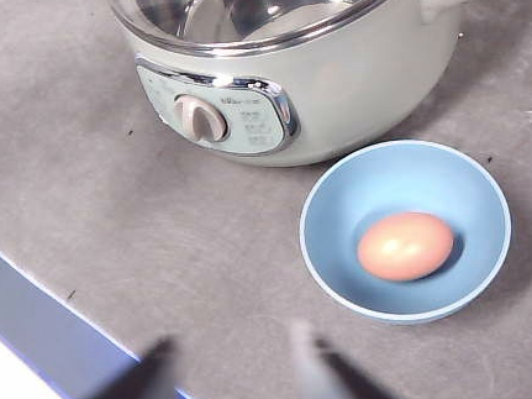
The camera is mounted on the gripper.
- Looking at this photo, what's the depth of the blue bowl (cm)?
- 37.3 centimetres
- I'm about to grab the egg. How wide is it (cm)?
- 5.7 centimetres
